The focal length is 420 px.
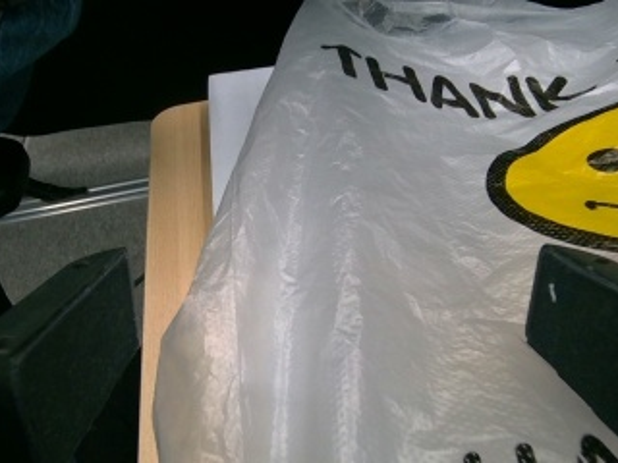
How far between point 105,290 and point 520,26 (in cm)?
23.4

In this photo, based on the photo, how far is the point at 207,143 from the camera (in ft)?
1.11

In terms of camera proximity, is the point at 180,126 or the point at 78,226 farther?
the point at 78,226

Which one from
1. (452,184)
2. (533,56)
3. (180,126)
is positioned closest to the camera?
(452,184)

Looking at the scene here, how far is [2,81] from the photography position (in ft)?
0.79

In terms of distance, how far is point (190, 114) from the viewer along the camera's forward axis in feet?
1.21

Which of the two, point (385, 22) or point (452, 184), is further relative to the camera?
point (385, 22)

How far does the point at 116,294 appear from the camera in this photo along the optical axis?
0.258 feet

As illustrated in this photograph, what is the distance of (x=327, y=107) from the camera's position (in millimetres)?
155

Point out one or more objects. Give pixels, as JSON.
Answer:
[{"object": "bag", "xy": [387, 240]}]

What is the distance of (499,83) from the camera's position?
192mm

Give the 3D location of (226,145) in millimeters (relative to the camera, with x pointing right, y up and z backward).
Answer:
(-61, 63, -308)

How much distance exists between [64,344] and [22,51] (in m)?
0.25

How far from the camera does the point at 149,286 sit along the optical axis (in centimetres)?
26.3

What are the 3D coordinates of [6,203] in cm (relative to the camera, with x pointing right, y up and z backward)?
(-20.4, 1.9, -27.3)

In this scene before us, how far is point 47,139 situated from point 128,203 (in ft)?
1.55

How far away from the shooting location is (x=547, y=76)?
19.3cm

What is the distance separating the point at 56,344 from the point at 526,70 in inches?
8.40
